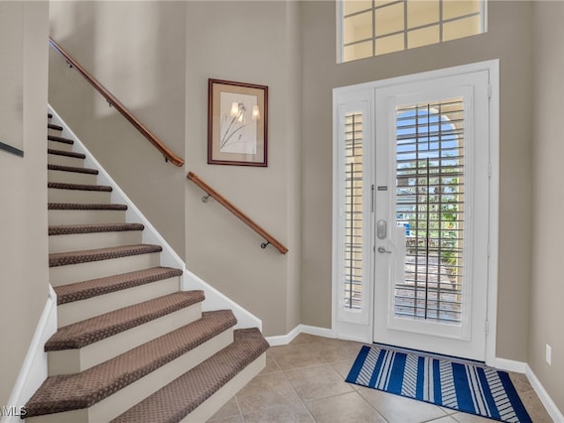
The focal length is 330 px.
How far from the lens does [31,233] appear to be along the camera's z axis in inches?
61.3

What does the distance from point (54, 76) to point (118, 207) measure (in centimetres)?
182

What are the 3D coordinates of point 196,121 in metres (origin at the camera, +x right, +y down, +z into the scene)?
(-0.70, -0.74, 2.72)

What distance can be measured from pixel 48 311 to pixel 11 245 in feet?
1.65

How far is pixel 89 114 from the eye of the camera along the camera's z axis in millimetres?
3218

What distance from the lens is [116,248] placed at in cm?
253

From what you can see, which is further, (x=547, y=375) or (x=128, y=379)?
(x=547, y=375)

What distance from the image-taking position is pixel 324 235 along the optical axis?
3.11 meters

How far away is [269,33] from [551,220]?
2.49 m

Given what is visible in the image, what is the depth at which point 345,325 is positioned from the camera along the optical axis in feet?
9.99

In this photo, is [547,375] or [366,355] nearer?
[547,375]

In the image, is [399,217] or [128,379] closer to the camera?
[128,379]

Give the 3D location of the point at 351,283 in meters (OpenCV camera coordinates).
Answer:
(0.62, 0.65, 3.03)

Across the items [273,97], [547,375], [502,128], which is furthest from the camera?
[273,97]

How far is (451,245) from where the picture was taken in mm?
2646

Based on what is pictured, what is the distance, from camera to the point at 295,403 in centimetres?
205

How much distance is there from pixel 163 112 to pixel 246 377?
7.13 ft

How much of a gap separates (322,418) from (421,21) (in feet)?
10.00

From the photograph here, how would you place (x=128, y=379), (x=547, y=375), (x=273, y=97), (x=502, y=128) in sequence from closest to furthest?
(x=128, y=379), (x=547, y=375), (x=502, y=128), (x=273, y=97)

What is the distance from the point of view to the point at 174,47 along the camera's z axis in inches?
108

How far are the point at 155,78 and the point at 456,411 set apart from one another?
3248mm

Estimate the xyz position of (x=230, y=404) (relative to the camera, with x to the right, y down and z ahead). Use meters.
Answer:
(-0.31, 1.18, 2.03)

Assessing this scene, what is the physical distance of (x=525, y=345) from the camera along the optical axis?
2.44 m
